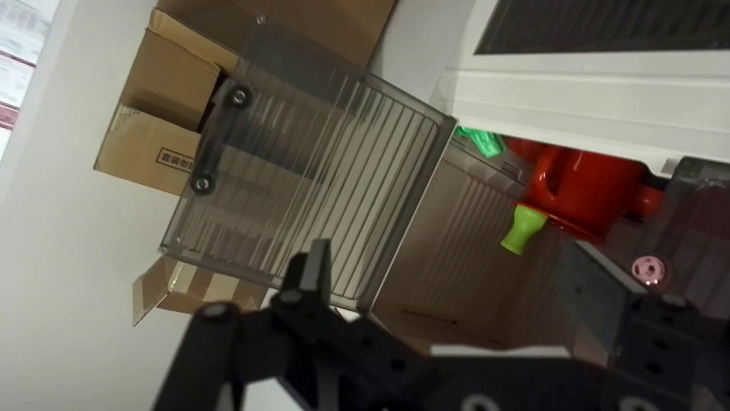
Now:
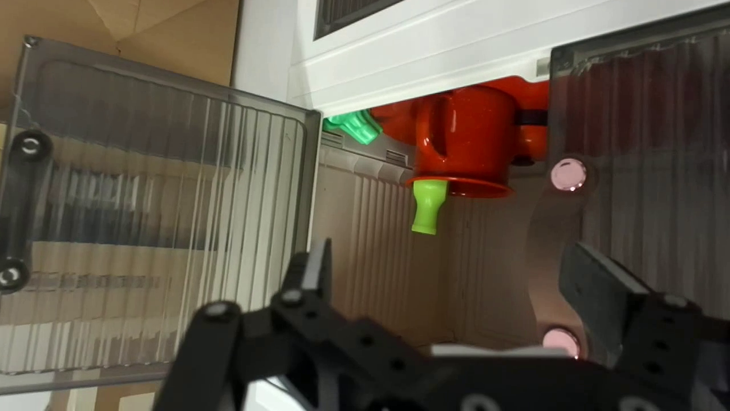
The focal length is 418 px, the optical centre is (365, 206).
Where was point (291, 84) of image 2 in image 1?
[439, 85]
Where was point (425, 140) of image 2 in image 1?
[542, 175]
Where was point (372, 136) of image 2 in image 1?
[495, 151]
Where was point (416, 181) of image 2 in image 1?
[520, 205]
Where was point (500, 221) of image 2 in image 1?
hidden
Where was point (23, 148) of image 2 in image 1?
[234, 97]
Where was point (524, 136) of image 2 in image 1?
[644, 196]
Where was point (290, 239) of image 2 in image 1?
[395, 215]
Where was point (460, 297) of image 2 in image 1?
[524, 311]
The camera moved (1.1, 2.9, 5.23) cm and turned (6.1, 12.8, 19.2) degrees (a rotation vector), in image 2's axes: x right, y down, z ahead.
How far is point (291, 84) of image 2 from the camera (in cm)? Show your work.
Same point in image 1: (439, 85)
Lens distortion: small
Without the rotation = (439, 85) rotated by (-6.1, -12.8, -19.2) degrees = (311, 130)
Shift in y = 130 - 84 = 46 px
Pixels from centre = 130 - 206 = -76 px
Depth = (focal length × move down - pixels from centre × move ahead) / shift = (418 × 2.9 - (-76) × 5.23) / 46 = (1212.2 - (-397.48)) / 46 = 1609.68 / 46 = 35.0 cm
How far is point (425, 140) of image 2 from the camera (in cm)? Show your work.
Same point in image 1: (542, 175)
Lens distortion: small
Without the rotation = (542, 175) rotated by (-6.1, -12.8, -19.2) degrees = (429, 182)
Shift in y = 182 - 140 = 42 px
Pixels from centre = 182 - 206 = -24 px
Depth = (focal length × move down - pixels from centre × move ahead) / shift = (418 × 2.9 - (-24) × 5.23) / 42 = (1212.2 - (-125.52)) / 42 = 1337.72 / 42 = 31.9 cm
